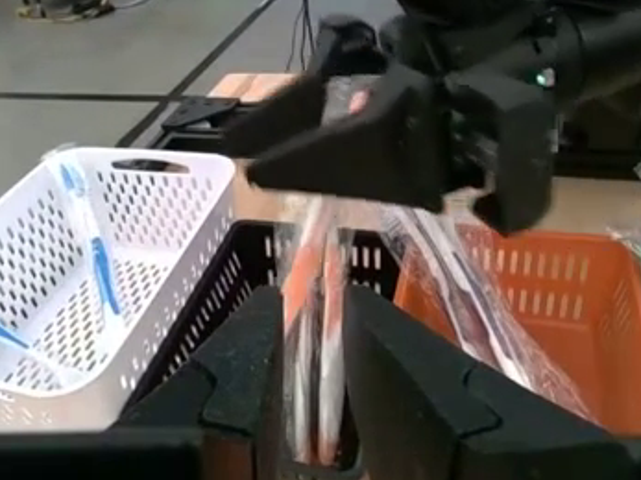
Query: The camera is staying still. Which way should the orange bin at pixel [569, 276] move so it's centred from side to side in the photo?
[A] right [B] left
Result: [B]
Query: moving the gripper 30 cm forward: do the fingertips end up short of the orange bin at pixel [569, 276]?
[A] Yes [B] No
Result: [B]
